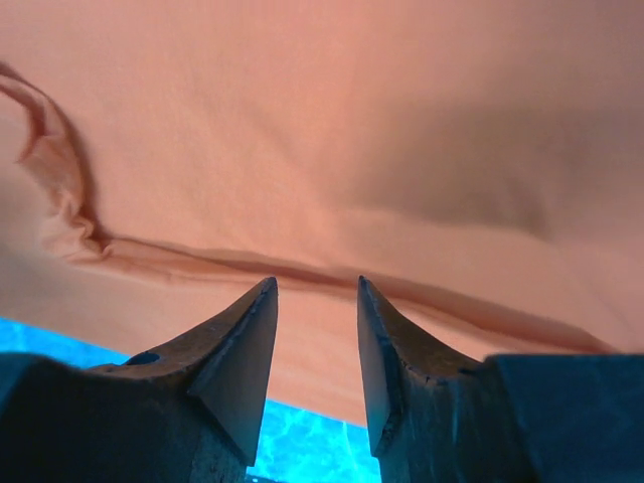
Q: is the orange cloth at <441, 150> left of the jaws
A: no
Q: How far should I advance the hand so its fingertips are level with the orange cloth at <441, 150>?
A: approx. 47 mm
